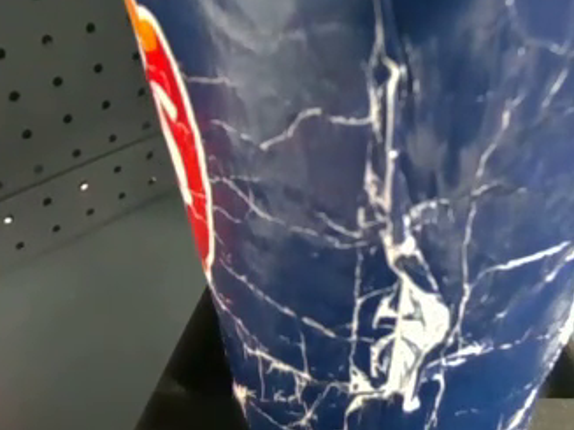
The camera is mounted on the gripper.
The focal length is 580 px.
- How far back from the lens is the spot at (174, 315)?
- 36cm
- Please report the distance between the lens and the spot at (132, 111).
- 37cm
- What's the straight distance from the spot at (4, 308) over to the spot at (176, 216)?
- 13cm
